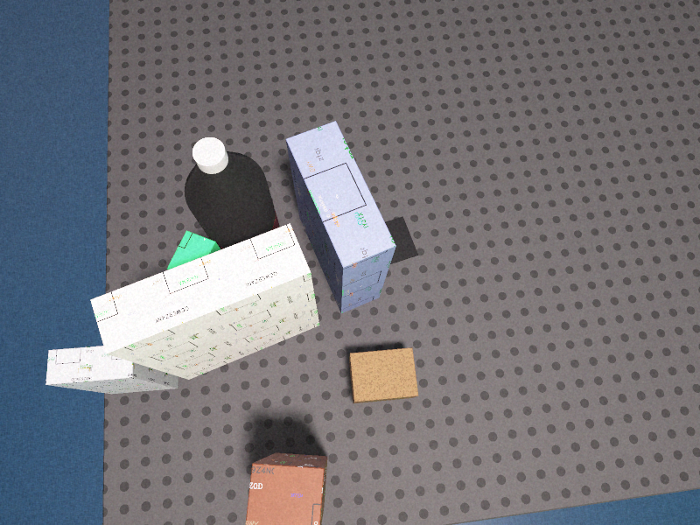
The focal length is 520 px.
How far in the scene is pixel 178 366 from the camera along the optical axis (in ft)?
2.04

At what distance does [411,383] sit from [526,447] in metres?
0.19

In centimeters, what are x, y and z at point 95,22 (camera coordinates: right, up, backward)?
(-97.4, 92.1, -200.2)

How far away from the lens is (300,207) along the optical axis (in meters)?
0.72

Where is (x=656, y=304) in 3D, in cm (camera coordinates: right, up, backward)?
(45.5, -6.2, -77.4)

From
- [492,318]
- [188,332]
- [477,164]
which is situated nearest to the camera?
[188,332]

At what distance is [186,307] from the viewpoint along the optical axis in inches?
18.81

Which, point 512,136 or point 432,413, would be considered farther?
point 512,136

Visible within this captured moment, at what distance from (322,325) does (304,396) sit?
103 millimetres

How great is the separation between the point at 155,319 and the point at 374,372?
0.31 metres

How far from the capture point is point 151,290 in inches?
18.96

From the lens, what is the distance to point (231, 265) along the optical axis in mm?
491

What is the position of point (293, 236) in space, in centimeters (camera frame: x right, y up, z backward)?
(-5.4, 2.5, -50.1)

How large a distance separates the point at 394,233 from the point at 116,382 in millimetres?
429

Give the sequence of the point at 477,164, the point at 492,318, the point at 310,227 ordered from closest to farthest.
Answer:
1. the point at 310,227
2. the point at 492,318
3. the point at 477,164

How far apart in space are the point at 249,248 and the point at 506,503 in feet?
1.60

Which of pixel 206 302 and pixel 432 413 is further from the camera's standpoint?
pixel 432 413

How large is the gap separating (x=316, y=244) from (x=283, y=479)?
0.32 metres

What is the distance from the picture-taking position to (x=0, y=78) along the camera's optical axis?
75.48 inches

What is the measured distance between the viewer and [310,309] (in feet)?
2.07

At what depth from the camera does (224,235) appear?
0.57 metres

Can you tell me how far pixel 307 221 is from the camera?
70.6 centimetres

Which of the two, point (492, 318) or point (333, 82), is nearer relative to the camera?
point (492, 318)
